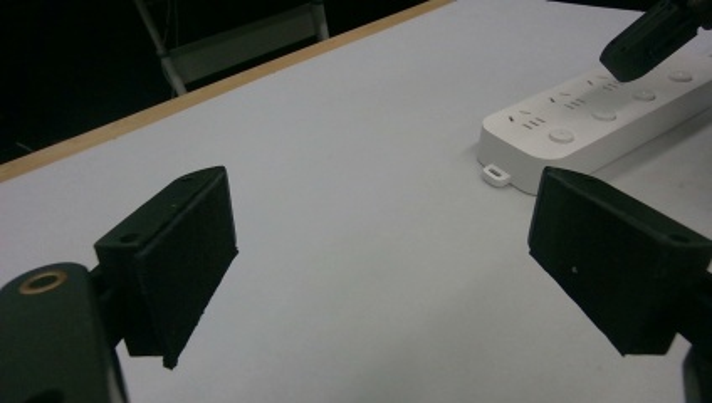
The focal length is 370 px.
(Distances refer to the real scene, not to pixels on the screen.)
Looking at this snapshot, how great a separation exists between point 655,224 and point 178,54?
2.20 m

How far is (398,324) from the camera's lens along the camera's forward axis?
7.61 inches

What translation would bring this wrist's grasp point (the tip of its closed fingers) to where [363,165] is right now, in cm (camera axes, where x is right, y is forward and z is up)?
(-0.4, 19.3, 3.2)

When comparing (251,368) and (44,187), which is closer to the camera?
(251,368)

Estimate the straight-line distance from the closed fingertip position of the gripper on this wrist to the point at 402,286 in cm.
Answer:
11.1

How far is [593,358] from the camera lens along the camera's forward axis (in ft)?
0.55

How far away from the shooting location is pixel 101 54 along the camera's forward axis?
5.478ft

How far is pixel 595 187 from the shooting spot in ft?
0.28

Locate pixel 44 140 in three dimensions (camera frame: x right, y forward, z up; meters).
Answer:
(-1.467, 1.701, 0.290)

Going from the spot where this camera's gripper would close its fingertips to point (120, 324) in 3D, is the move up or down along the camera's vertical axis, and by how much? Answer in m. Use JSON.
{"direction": "down", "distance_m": 0.021}

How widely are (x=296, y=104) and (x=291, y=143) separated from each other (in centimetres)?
8.1

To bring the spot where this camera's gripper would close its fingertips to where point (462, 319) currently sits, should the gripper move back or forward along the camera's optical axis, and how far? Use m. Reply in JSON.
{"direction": "forward", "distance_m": 0.079}

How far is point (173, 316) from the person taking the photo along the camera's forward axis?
7.4 centimetres

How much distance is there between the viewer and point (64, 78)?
1643mm

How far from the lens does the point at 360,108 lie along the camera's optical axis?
38.2cm

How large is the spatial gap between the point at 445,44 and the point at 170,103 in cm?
36.8

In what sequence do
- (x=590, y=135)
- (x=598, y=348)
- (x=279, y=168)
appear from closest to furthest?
(x=598, y=348), (x=590, y=135), (x=279, y=168)

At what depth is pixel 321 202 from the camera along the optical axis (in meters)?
0.28

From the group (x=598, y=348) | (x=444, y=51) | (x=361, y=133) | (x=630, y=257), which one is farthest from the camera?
(x=444, y=51)

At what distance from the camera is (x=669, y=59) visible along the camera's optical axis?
30.1 centimetres

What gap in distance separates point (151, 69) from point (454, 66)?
1.84 meters

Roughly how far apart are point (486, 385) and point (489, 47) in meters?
0.42

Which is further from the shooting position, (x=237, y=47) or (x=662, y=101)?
(x=237, y=47)

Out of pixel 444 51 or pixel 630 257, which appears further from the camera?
pixel 444 51

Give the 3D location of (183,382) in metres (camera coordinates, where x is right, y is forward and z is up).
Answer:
(-0.089, 0.186, -0.093)

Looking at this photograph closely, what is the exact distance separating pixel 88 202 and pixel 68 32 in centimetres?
178.1

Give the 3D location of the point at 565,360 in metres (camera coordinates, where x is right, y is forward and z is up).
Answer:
(0.097, 0.168, -0.073)
